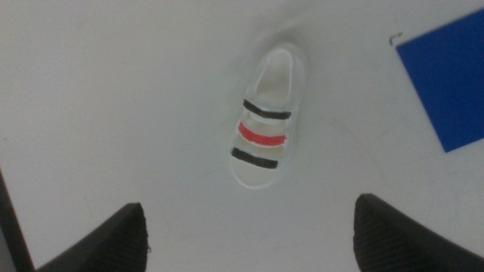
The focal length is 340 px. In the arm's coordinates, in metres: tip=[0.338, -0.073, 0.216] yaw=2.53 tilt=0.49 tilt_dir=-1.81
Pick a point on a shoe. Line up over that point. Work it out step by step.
Shoe: pixel (268, 121)
Going straight down, the gripper lands at: (290, 182)
Error right in the picture ≈ -0.011 m
Error up in the picture ≈ 0.050 m
Picture right, in the arm's axes = (cos(yaw), sin(yaw)) = (cos(2.53), sin(2.53)) = (-0.819, 0.574)
Picture up, in the arm's axes = (-sin(yaw), cos(yaw)) = (-0.574, -0.819)
Move = error right × picture right + error up × picture up = -0.011 × (-0.819, 0.574) + 0.050 × (-0.574, -0.819) = (-0.020, -0.047) m
New position = tip + move = (0.338, -0.073) + (-0.020, -0.047) = (0.318, -0.120) m
Distance to move = √((-0.020)² + (-0.047)²) = 0.051 m
Lined up before the move (within 0.02 m)? 0.051 ≥ 0.02, so no
